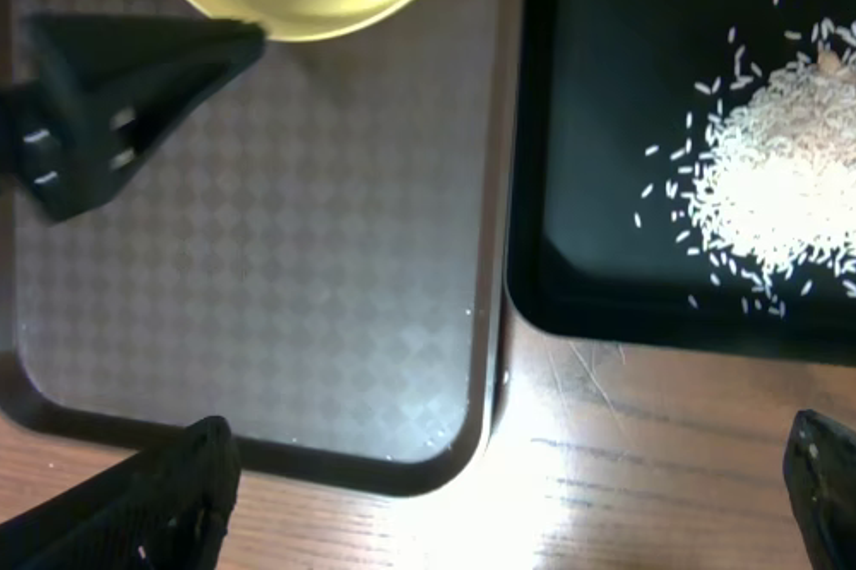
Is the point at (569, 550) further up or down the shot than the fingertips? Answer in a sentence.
The point at (569, 550) is further down in the shot.
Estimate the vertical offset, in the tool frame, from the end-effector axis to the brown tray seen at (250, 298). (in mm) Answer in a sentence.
The up/down move of the end effector in its own frame that lines it up with the brown tray seen at (250, 298) is 69 mm down.
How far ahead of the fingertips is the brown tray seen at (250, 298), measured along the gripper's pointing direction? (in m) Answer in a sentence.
For the fingertips to be even with the brown tray seen at (250, 298), the arm must advance 0.185 m.
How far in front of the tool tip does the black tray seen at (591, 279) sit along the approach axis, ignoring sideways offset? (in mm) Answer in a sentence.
Looking down the gripper's axis, the fingertips are behind the black tray seen at (591, 279) by 162 mm.
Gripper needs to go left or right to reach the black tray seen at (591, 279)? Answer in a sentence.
The black tray seen at (591, 279) is positioned to the gripper's right.
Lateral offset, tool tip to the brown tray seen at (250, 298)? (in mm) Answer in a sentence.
The lateral offset of the brown tray seen at (250, 298) from the gripper fingertips is 133 mm left.
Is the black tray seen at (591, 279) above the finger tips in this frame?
Yes.
